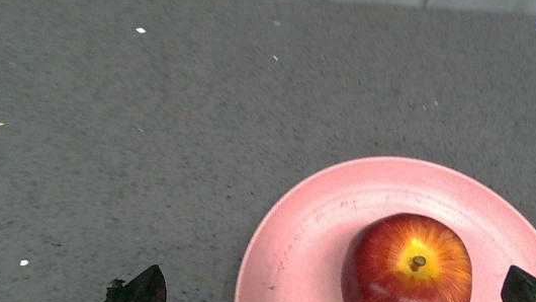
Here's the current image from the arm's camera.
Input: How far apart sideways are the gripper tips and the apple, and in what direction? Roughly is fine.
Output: 54 mm right
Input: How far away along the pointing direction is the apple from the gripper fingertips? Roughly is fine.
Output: 96 mm
